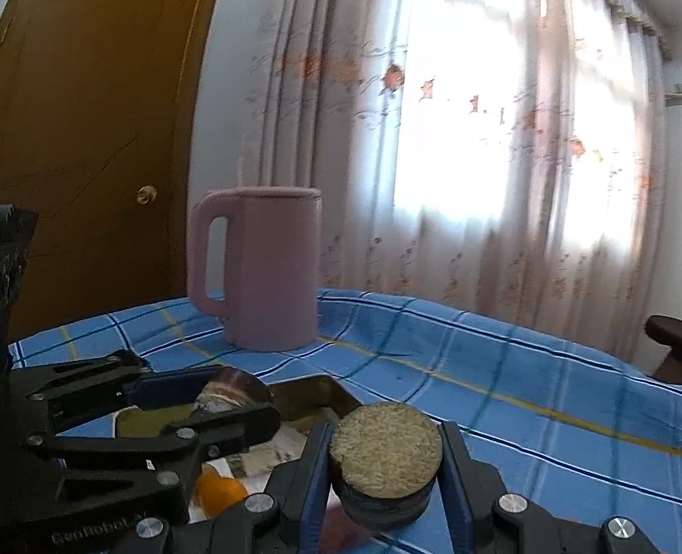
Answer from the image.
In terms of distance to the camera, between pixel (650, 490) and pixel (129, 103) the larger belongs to pixel (129, 103).
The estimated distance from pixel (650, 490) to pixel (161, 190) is 1.258 metres.
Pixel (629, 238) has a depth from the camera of 1.658 metres.
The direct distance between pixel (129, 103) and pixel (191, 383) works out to 1.110 metres.
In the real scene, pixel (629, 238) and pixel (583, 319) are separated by 0.577 metres, point to point.
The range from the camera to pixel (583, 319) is 1.717 metres.
